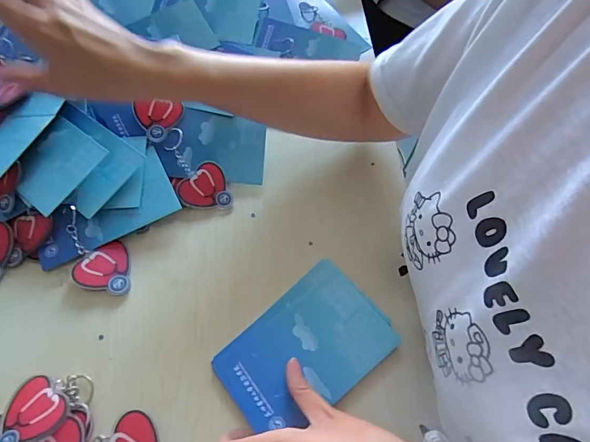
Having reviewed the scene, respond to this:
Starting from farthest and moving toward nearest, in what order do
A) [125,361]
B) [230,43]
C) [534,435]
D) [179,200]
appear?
[230,43] → [179,200] → [125,361] → [534,435]

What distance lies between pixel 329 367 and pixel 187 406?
117 millimetres

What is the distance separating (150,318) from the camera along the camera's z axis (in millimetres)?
342

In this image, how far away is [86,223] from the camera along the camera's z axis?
36.5 centimetres

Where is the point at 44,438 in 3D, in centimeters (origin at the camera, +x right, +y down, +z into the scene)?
(-17.9, 15.5, 28.1)

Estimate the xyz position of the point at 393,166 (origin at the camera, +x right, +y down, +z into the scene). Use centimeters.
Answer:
(10.9, -6.1, 44.3)

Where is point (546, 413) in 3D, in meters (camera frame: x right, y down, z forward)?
(0.122, 0.093, 0.203)

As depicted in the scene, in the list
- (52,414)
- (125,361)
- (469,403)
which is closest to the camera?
(469,403)

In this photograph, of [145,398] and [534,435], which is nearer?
[534,435]

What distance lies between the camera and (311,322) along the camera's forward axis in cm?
34.7

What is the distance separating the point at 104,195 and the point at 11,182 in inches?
3.39

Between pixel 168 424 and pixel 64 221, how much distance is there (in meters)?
0.20

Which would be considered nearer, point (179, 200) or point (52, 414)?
point (52, 414)

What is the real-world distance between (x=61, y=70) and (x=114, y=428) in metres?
0.27

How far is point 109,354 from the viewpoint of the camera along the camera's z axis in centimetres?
32.6

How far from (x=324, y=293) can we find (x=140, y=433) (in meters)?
0.18

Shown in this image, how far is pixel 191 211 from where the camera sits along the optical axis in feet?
1.29

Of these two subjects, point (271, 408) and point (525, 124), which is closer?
point (525, 124)

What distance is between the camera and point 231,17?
1.688 feet

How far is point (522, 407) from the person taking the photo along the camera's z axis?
0.21 m

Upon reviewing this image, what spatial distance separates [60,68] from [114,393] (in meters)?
0.26

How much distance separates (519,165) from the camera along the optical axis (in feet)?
0.71

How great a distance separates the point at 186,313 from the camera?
34.8 centimetres
